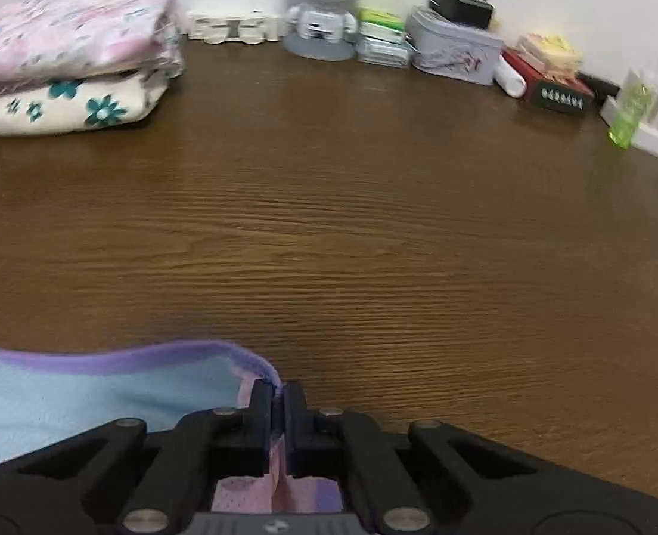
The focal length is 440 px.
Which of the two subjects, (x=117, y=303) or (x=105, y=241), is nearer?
(x=117, y=303)

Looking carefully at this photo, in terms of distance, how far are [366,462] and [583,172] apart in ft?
1.384

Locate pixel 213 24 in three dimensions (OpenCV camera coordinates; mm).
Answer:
(-122, -273, 433)

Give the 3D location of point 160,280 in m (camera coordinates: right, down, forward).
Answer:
(-0.088, 0.006, 0.221)

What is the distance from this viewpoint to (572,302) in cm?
26.2

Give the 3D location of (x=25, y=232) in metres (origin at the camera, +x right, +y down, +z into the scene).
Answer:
(-0.184, -0.023, 0.226)

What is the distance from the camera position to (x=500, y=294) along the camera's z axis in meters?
0.255

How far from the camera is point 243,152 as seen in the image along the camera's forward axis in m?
0.305

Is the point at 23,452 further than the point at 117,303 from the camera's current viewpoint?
No

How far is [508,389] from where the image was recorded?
0.212m

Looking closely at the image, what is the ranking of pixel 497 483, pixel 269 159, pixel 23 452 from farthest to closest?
1. pixel 269 159
2. pixel 23 452
3. pixel 497 483

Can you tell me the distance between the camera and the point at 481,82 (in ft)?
1.565

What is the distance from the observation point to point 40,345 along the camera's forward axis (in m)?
0.182

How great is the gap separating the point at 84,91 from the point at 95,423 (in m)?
0.247

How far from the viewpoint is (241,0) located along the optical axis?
45.1cm

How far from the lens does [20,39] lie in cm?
23.5

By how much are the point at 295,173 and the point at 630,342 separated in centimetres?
25.9

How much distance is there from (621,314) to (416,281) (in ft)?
0.527

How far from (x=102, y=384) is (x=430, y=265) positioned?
7.46 inches

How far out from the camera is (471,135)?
1.256 ft

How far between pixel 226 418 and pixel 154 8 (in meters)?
0.301

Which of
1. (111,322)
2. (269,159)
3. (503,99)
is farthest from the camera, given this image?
(503,99)
